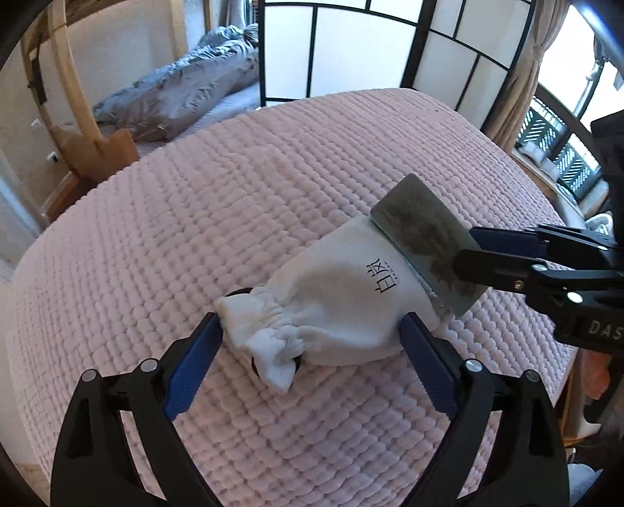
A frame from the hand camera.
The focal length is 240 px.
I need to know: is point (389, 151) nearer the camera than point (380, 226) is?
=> No
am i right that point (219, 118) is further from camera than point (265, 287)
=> Yes
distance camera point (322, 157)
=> Around 19.4 cm
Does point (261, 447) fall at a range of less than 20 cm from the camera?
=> Yes
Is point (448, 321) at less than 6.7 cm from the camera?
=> No
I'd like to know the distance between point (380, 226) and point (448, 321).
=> Around 7.6 cm
